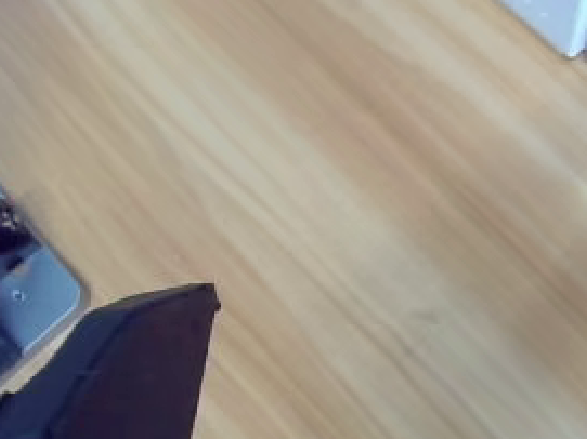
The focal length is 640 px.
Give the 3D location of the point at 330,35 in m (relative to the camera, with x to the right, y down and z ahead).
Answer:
(0.022, -0.102, 0.384)

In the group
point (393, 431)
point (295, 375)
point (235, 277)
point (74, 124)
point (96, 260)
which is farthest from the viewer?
point (74, 124)

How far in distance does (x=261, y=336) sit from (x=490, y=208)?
135mm

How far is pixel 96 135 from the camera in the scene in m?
0.401

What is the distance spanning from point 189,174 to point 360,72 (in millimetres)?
108

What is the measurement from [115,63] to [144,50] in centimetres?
1.7

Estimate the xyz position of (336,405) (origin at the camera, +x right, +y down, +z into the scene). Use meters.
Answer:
(0.019, 0.091, 0.313)

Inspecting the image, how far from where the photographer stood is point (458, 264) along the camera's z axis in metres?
0.320

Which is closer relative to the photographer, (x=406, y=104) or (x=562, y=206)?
(x=562, y=206)

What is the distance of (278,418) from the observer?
12.56 inches

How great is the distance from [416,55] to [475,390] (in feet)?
0.613

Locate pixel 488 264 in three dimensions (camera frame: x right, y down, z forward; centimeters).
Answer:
(9.7, 2.1, 31.5)

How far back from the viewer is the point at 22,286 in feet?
1.218

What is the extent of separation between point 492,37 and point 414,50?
43 millimetres

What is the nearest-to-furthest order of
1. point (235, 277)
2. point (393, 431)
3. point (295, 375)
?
point (393, 431)
point (295, 375)
point (235, 277)

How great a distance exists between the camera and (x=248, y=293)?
34.6 cm

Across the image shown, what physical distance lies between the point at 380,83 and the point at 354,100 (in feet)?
0.056

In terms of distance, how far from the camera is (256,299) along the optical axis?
0.343 metres

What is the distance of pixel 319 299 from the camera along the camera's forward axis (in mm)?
334

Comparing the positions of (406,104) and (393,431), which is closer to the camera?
(393,431)

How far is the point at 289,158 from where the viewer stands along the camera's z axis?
1.198 feet

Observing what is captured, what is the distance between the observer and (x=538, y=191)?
1.053 ft

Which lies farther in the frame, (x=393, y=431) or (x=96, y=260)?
(x=96, y=260)
